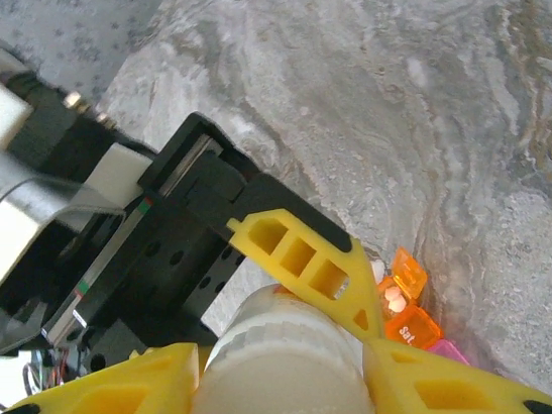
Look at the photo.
The point at (x=398, y=253) appears at a camera distance of 274 millimetres.
As for the point at (x=98, y=9) and the point at (x=520, y=111), the farther away is the point at (x=98, y=9).
In the real scene, the point at (x=459, y=334) and the point at (x=398, y=253) are separated by 78 millimetres, point to point.
The front-to-back separation from the point at (x=86, y=208) back to the point at (x=267, y=78) is 359 millimetres.
The distance between the lens and the point at (x=459, y=334) is 283 millimetres.
The depth of the point at (x=228, y=235) is 126 millimetres.
